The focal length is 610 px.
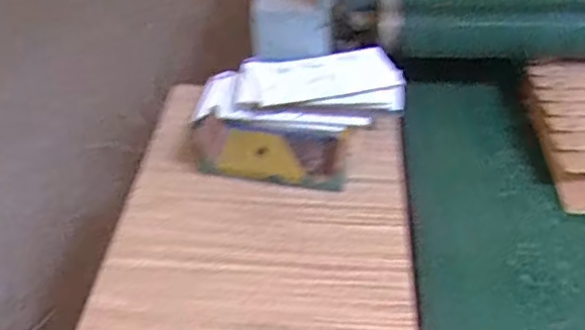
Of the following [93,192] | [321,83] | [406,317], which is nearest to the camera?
[406,317]

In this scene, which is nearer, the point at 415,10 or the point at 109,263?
the point at 109,263

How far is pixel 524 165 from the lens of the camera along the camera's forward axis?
1062 millimetres

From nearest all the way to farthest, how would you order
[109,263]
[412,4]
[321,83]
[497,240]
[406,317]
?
[406,317] → [109,263] → [497,240] → [321,83] → [412,4]

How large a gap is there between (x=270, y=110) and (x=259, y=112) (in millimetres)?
18

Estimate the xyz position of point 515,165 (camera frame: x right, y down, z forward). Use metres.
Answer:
(0.391, 0.002, 1.064)

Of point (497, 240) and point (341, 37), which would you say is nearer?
point (497, 240)

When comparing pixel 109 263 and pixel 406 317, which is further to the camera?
pixel 109 263

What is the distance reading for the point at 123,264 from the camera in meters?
0.827

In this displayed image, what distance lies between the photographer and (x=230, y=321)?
764 mm

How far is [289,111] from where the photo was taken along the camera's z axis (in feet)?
3.287

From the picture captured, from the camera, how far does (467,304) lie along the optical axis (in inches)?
32.91

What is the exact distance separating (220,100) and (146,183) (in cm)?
18.8

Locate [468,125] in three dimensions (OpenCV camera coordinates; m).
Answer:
(0.325, -0.073, 1.118)

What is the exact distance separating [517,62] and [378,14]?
0.907 feet

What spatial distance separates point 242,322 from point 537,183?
57.6cm

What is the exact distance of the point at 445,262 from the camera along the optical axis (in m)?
0.901

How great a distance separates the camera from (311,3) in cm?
107.2

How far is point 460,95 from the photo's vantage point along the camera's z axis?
114.8 centimetres

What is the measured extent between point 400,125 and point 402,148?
0.159 ft

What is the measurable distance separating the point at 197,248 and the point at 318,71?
0.385m

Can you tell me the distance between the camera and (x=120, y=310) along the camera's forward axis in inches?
30.43

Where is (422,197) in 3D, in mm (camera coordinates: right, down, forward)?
(217, 55, 1015)
